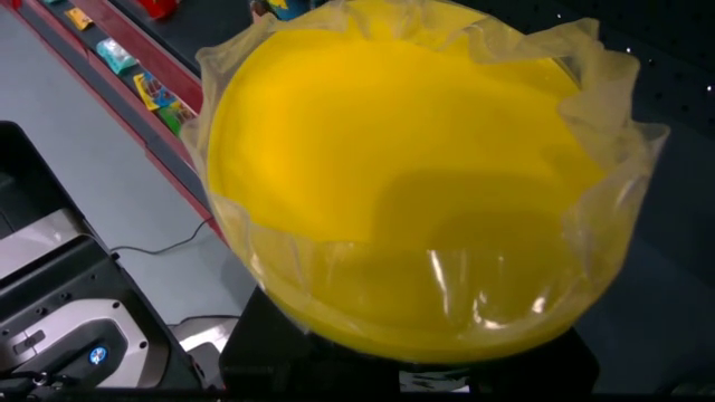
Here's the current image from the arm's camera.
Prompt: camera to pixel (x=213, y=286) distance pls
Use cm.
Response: About 120.4 cm

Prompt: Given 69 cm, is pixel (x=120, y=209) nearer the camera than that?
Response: No

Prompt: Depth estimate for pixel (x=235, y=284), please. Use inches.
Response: About 47.5 in

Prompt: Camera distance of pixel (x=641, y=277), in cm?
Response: About 28.5 cm

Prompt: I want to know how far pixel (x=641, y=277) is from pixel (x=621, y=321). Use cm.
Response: About 4.2 cm

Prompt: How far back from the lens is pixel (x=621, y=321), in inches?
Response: About 10.7 in

